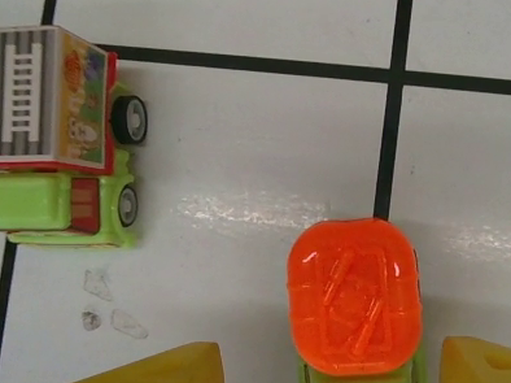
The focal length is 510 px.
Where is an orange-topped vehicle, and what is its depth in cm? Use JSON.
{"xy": [352, 270], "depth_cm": 9.6}
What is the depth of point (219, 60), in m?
0.14
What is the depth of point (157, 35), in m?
0.14
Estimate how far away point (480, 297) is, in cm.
12.6
